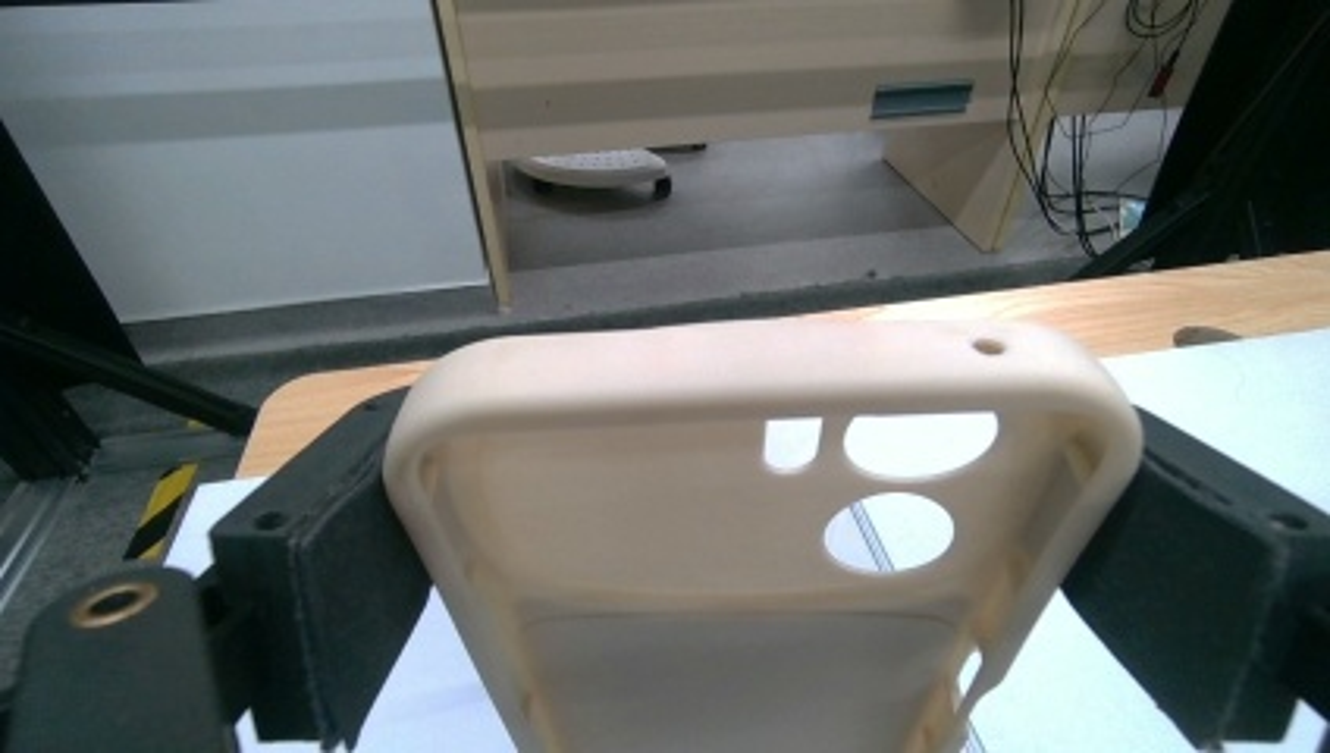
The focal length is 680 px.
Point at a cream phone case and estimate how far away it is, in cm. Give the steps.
Pixel: (754, 456)
Opposite edges: (409, 534), (1090, 534)
Size in pixels = 1090 − 409 = 681 px
Physical size ≈ 7.6 cm
Distance = focal length × physical size ÷ size in pixels = 680 × 7.6 ÷ 681 = 7.6 cm
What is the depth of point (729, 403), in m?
0.063
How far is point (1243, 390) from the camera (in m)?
0.345
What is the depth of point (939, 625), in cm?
9.2
